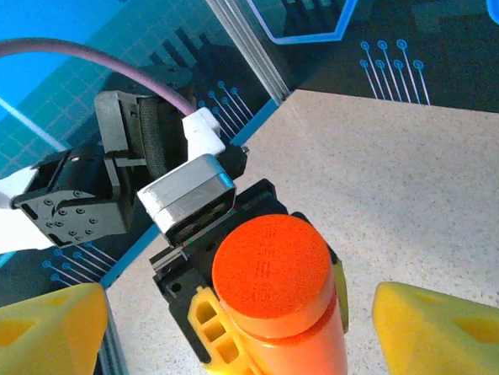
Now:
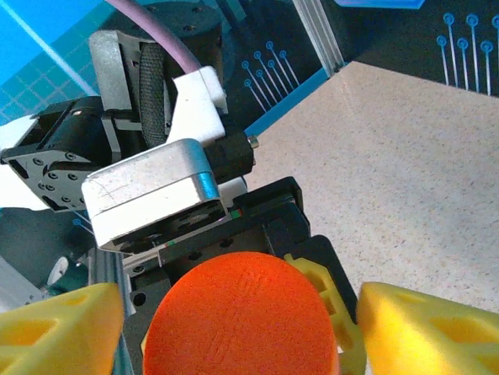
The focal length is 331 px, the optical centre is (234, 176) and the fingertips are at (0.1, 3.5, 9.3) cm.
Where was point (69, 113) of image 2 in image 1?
[67, 160]
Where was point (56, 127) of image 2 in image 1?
[59, 173]
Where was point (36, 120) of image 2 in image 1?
[37, 169]
